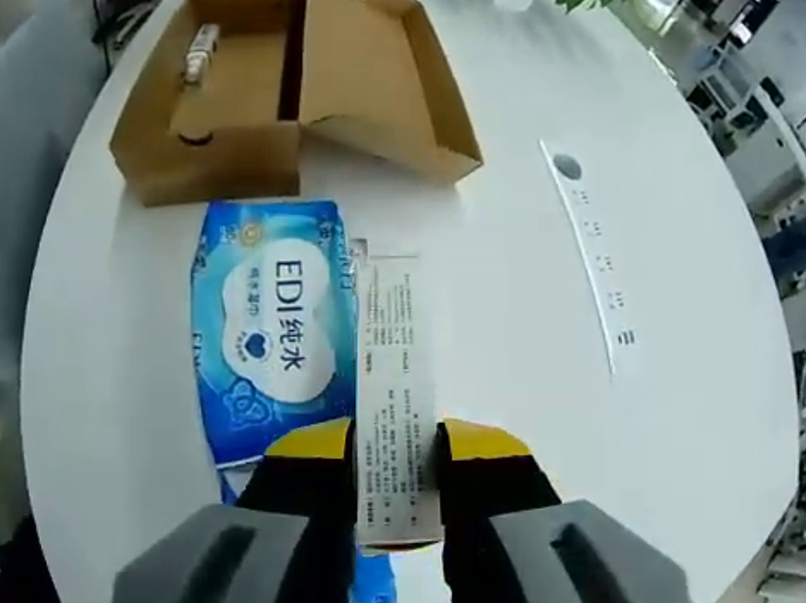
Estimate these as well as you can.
### What's the white printed leaflet located at (394, 373)'s width?
25 mm

### Which is at a greater distance from the camera, the white printed leaflet located at (394, 373) or the counter located at (535, 287)?
The counter

